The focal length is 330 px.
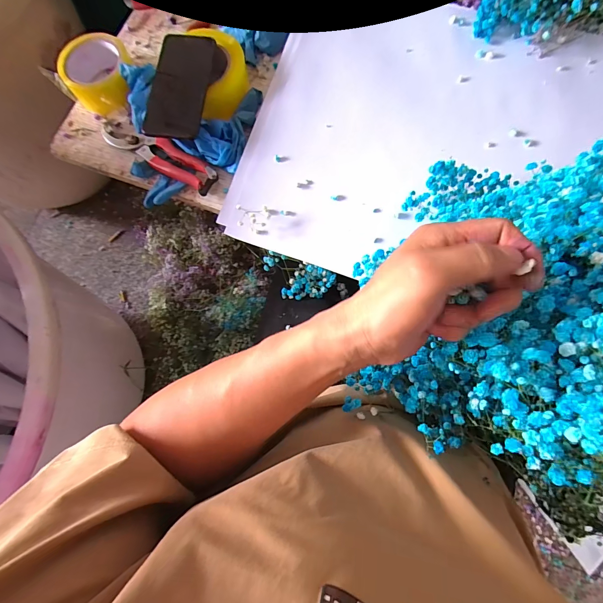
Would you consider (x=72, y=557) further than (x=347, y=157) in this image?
No

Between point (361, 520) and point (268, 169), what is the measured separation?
1.388 ft

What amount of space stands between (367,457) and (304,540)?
0.10 metres

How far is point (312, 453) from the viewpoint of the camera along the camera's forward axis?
0.26m

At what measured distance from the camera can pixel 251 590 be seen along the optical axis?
0.506ft

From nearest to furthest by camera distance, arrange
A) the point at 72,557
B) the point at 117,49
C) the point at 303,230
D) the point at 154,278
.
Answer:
the point at 72,557 → the point at 303,230 → the point at 117,49 → the point at 154,278

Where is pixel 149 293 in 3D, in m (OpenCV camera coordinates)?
(-0.479, -0.026, 1.051)

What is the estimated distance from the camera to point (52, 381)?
466mm

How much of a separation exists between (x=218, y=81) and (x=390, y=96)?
253mm

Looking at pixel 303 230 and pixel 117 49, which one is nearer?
pixel 303 230

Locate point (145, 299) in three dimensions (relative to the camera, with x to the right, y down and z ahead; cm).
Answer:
(-52.7, -0.8, 112.3)

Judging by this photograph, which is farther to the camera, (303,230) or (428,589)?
(303,230)

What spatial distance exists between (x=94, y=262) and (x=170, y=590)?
1238mm

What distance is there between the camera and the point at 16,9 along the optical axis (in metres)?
0.67

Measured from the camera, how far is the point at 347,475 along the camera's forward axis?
243 millimetres

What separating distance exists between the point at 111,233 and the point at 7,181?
305mm

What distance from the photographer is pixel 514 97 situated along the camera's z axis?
19.35 inches

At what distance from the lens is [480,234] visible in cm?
20.5

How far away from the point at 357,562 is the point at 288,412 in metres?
0.11

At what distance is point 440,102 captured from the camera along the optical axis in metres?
0.49

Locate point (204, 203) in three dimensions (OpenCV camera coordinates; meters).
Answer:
(-0.140, -0.141, 0.482)

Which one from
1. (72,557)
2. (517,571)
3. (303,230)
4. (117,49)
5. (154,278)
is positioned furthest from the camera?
(154,278)

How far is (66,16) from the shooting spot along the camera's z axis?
828 millimetres
